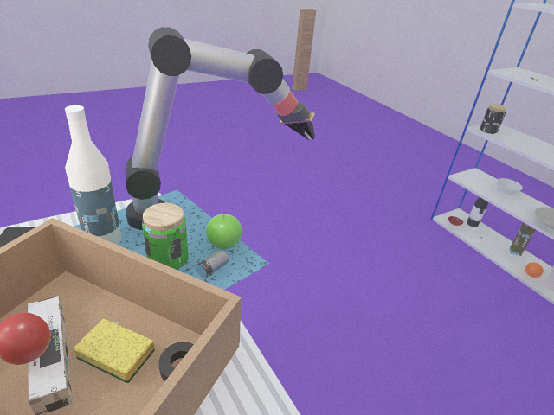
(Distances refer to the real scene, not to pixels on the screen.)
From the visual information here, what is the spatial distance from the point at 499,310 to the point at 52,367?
64.07 inches

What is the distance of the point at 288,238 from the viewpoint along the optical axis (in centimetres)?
188.6

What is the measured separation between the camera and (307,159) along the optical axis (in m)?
2.598

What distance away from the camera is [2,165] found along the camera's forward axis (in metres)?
2.231

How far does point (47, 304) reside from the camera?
648mm

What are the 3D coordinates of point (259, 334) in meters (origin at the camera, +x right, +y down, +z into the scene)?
(-0.064, 0.460, 1.411)

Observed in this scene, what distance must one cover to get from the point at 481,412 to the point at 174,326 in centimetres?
108.7

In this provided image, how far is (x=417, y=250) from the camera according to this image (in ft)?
6.191

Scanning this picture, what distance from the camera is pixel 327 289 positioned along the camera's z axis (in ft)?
5.329

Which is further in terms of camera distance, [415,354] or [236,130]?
[236,130]

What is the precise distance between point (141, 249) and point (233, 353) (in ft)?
1.099

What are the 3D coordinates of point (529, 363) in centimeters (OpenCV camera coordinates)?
(90.7, 56.2, 139.8)

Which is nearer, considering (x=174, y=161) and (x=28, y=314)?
(x=28, y=314)

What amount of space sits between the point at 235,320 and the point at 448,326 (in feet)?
3.932

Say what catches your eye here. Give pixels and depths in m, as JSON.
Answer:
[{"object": "sponge", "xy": [114, 350], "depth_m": 0.601}, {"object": "box", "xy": [50, 363], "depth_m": 0.562}, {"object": "jar", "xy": [165, 234], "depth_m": 0.735}, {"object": "battery", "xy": [212, 264], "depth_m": 0.782}]

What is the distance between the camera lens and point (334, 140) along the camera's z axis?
2.891 meters

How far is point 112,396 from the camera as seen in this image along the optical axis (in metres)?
0.572

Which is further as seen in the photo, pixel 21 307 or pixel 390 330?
pixel 390 330
